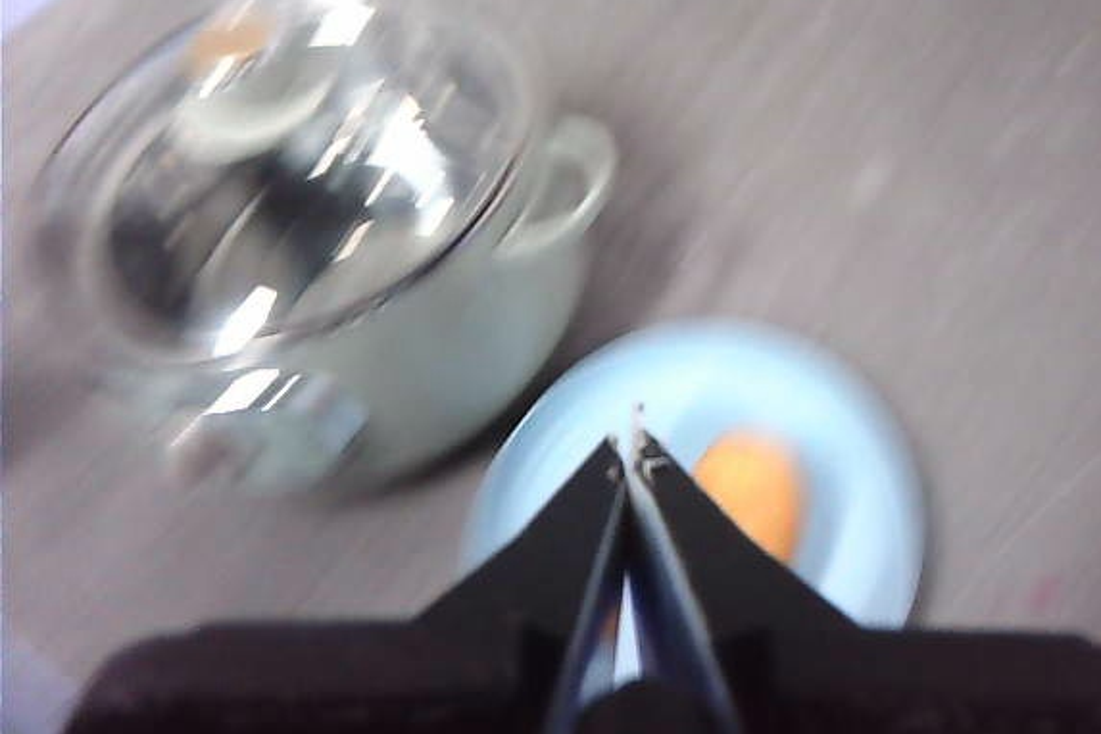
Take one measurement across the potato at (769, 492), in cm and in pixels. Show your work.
Physical size ≈ 4.8 cm
Edge pixels: (719, 440), (800, 525)
Size in the image = sqrt((800 - 719)^2 + (525 - 440)^2) = 117 px
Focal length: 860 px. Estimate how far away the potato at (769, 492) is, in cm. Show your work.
Depth = focal length * physical size / size in the image = 860 * 4.8 / 117 = 35.3 cm
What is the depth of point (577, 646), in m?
0.082
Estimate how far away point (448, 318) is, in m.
0.378
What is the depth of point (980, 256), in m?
0.479
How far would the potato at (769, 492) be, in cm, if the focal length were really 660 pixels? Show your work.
Depth = focal length * physical size / size in the image = 660 * 4.8 / 117 = 27.1 cm
